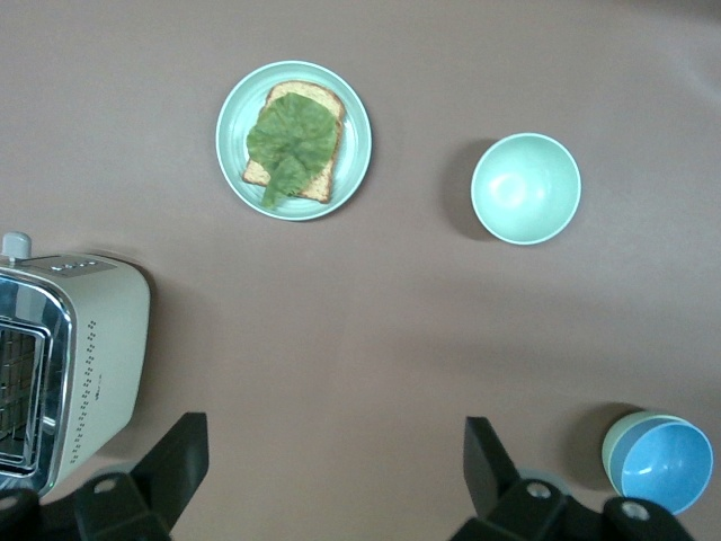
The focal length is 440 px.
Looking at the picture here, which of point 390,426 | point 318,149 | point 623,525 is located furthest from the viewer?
point 390,426

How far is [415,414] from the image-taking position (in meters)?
0.63

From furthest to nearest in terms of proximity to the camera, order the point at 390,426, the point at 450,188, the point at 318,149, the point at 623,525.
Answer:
the point at 390,426, the point at 450,188, the point at 318,149, the point at 623,525

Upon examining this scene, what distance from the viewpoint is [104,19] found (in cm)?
56.2

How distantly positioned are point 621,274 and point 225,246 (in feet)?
1.80

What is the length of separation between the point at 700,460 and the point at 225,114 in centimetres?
77.5

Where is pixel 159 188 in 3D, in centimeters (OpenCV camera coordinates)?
(-27.8, -11.8, 59.1)

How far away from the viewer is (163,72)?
1.874 feet

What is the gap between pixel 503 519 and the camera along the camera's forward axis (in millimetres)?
94

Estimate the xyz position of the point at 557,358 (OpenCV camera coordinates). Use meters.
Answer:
(0.274, 0.119, 0.618)

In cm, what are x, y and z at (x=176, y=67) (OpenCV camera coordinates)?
(-24.7, -27.4, 57.0)

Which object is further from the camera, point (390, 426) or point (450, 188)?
point (390, 426)

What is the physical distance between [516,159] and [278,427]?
1.625 feet

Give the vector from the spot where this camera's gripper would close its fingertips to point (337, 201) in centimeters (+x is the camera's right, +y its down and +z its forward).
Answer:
(-2.5, -15.9, 40.9)

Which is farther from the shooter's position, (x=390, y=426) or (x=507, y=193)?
(x=390, y=426)

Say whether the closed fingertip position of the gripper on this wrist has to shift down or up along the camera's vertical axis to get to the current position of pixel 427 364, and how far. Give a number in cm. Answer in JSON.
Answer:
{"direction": "down", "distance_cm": 6.4}

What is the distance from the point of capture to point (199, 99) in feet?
1.89

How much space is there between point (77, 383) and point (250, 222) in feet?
0.91

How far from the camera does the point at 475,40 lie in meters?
0.56

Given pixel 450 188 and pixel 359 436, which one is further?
pixel 359 436

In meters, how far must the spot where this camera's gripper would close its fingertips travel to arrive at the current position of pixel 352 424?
0.49

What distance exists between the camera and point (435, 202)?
0.59 meters

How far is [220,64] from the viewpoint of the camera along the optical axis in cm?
57.0

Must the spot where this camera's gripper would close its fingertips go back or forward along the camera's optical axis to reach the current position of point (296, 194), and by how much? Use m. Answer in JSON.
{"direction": "forward", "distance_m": 0.405}

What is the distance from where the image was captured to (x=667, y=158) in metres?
0.58

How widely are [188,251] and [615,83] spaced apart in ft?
2.02

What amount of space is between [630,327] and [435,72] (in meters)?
0.44
